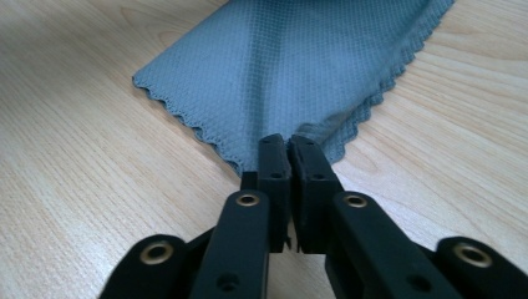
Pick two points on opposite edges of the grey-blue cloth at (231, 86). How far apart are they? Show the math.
Physical span ≈ 13.7 cm
Edges: (137, 86), (392, 86)
Span in pixels = 392 − 137 = 255 px
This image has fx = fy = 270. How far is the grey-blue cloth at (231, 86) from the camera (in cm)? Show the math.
Depth = focal length × physical span / span in pixels = 270 × 13.7 / 255 = 14.5 cm
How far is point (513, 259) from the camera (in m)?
0.099
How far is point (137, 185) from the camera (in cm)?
11.9
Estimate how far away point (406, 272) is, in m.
0.048
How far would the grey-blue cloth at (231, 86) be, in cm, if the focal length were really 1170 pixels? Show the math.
Depth = focal length × physical span / span in pixels = 1170 × 13.7 / 255 = 62.9 cm
